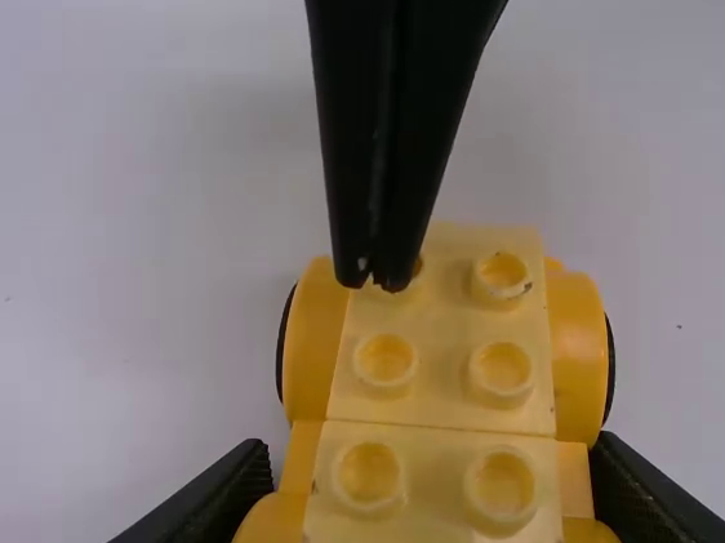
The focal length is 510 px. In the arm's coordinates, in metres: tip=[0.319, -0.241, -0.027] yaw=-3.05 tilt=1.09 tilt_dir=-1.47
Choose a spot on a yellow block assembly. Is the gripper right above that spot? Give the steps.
Yellow block assembly: at (441, 395)
Spot straight below the gripper: (426, 464)
Gap right in the picture ≈ 0.002 m
Gap up in the picture ≈ 0.001 m
Picture right, in the arm's axes = (cos(yaw), sin(yaw)) = (cos(-3.05), sin(-3.05)) = (-0.996, -0.091)
Picture up, in the arm's axes = (-sin(yaw), cos(yaw)) = (0.091, -0.996)
Move = gap right × picture right + gap up × picture up = 0.002 × (-0.996, -0.091) + 0.001 × (0.091, -0.996) = (-0.002, -0.001) m
Target = tip + move = (0.319, -0.241) + (-0.002, -0.001) = (0.317, -0.242) m
Length of the move = √((-0.002)² + (-0.001)²) = 0.002 m
Lined up (within 0.02 m)? 0.002 < 0.02, so yes
